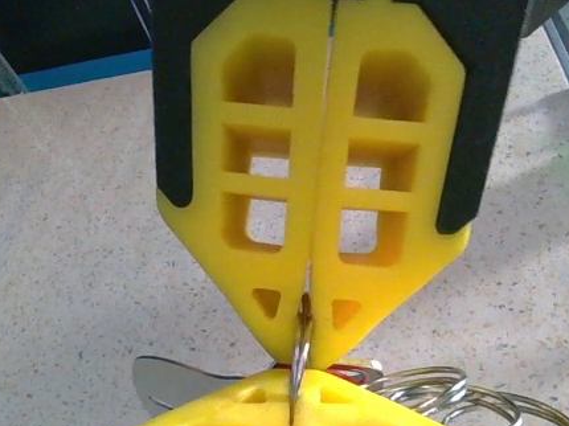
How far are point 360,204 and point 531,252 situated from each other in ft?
1.089

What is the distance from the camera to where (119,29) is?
70.1 cm

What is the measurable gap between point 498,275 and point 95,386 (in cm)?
30.7

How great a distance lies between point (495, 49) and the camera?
2.85 inches

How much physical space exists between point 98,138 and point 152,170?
0.358 feet

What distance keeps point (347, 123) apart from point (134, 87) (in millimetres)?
621

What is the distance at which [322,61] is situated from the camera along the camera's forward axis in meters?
0.075

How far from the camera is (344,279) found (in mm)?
86

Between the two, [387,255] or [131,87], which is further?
[131,87]

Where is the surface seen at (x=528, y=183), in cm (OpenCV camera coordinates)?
(19.3, -2.4, 40.6)

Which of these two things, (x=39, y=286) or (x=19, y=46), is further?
(x=19, y=46)

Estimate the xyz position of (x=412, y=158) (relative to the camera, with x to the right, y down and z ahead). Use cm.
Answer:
(2.0, -0.9, 8.1)

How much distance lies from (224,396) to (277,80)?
5.1 centimetres

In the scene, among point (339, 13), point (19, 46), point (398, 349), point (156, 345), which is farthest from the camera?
point (19, 46)

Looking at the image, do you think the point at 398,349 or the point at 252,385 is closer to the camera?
the point at 252,385

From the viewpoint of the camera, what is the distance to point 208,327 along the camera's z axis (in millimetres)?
396

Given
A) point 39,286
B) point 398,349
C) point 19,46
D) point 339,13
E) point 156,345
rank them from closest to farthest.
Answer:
point 339,13 < point 398,349 < point 156,345 < point 39,286 < point 19,46

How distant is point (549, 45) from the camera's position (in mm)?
503

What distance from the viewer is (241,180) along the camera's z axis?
82mm

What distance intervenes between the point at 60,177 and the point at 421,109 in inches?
21.95

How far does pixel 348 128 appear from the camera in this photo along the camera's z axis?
78 millimetres

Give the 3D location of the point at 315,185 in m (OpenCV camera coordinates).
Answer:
(0.005, -0.004, 0.081)

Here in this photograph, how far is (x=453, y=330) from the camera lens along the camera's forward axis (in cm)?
34.6
